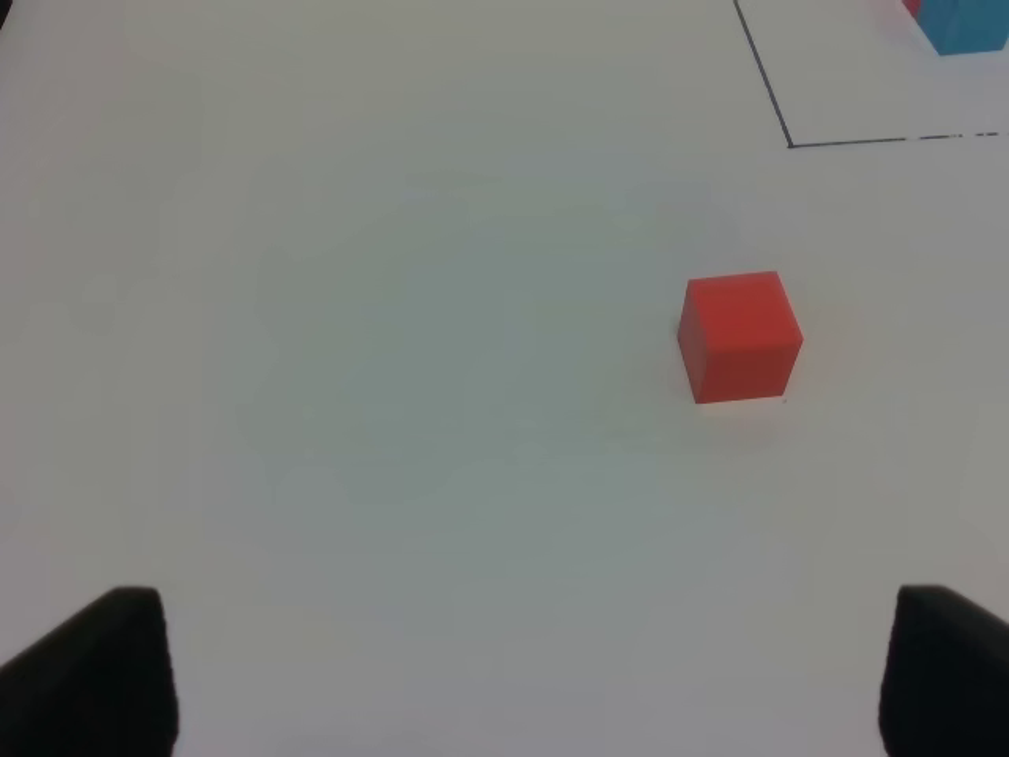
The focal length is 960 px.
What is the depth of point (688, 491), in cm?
38.3
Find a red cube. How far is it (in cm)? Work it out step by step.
Position in the image: (741, 338)
Edges: (734, 276), (745, 397)
Apparent size = √((745 - 734)² + (397 - 276)²) = 121 px
Actual size ≈ 5.1 cm
Distance = focal length · actual size / apparent size = 960 · 5.1 / 121 = 40.5 cm
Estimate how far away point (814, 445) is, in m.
0.394
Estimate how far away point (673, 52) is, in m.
0.589
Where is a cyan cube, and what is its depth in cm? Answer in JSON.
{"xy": [957, 27], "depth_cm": 57.6}
